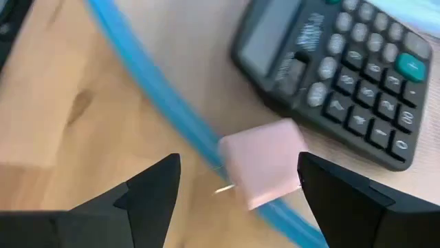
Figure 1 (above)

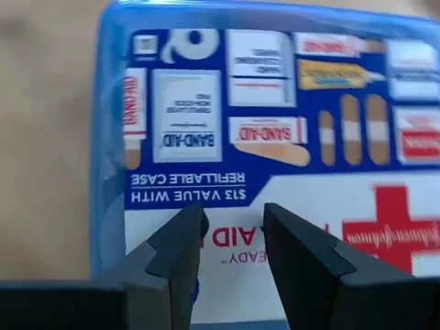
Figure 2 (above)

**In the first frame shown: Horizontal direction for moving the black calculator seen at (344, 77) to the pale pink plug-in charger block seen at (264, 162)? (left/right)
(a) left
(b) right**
a

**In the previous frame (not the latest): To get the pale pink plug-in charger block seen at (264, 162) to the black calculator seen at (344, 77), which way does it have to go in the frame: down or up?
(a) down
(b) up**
b

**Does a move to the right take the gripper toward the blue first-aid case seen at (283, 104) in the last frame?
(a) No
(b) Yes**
b

